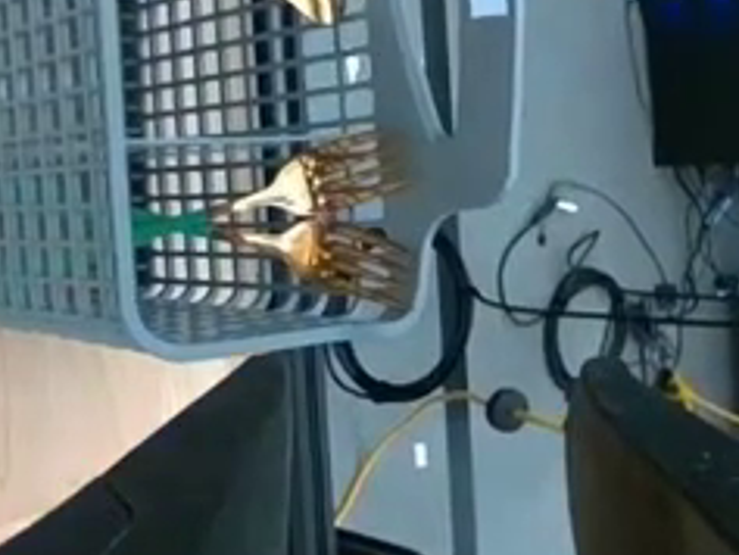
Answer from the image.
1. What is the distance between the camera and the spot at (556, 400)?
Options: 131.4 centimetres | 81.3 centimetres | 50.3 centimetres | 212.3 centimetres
212.3 centimetres
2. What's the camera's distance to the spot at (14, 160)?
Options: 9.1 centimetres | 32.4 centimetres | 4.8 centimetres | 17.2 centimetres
32.4 centimetres
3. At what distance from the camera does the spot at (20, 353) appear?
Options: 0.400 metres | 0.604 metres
0.400 metres
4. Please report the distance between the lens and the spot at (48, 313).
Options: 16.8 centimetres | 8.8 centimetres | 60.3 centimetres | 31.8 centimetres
31.8 centimetres
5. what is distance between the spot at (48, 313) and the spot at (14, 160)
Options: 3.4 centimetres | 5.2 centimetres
5.2 centimetres
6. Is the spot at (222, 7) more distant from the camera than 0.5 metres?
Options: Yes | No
No
